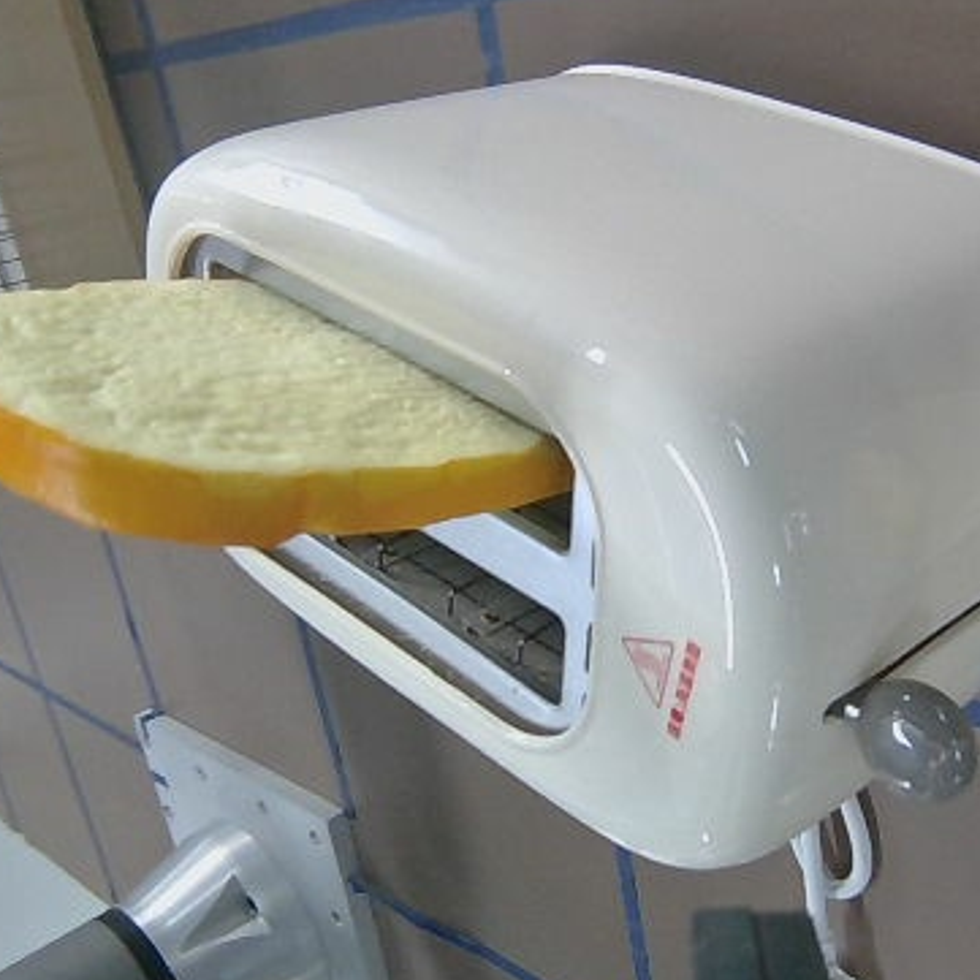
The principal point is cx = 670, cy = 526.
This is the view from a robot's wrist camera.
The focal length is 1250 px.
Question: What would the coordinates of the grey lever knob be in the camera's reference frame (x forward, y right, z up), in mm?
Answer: (228, 45, -38)

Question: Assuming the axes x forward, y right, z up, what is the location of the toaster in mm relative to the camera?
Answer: (231, 31, 29)

